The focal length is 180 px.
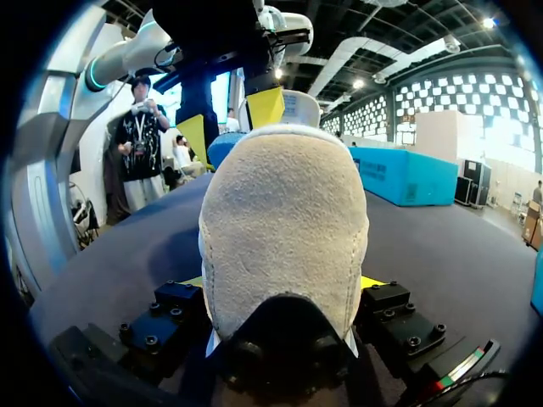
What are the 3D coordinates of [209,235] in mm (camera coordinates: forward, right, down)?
(60, -27, 10)

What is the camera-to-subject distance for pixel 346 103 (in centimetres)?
647.8

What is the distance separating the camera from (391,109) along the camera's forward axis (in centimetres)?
514.0

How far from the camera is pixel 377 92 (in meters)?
5.42

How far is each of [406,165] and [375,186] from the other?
0.14 m

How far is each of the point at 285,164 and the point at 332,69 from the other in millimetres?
6642

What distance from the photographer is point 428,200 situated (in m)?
0.39

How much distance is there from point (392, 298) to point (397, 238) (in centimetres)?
21.1

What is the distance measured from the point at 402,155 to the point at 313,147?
0.42 m

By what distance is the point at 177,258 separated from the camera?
180 millimetres

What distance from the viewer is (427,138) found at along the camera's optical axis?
4.12 m

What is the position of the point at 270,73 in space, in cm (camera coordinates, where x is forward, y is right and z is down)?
(10.1, -0.9, -9.7)

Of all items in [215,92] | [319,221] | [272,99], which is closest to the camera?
[319,221]

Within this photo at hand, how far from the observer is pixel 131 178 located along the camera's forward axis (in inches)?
40.33

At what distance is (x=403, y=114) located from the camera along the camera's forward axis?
4.84 meters

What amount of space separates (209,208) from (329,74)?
6819mm

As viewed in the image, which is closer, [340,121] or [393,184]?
[393,184]

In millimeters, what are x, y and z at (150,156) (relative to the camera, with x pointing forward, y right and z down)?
(1151, -1117, -438)

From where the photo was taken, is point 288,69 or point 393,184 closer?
point 393,184

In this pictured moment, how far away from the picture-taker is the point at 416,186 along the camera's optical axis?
367 mm

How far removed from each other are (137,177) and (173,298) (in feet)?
5.05

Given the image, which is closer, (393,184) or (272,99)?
(272,99)

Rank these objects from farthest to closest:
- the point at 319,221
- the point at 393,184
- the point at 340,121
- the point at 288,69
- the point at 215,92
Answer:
the point at 340,121
the point at 288,69
the point at 215,92
the point at 393,184
the point at 319,221
